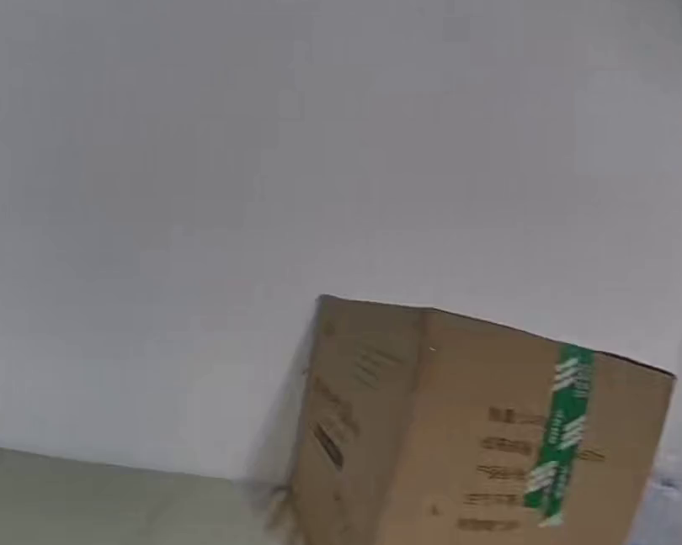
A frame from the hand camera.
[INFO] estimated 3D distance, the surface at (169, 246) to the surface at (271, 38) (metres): 0.61
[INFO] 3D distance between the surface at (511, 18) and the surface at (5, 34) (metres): 1.42
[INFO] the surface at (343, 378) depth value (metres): 0.89
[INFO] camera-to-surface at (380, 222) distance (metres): 1.24
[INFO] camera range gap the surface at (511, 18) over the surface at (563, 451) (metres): 0.70
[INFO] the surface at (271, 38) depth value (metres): 1.18
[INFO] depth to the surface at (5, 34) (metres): 0.98
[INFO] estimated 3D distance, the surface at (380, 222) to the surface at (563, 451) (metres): 0.74
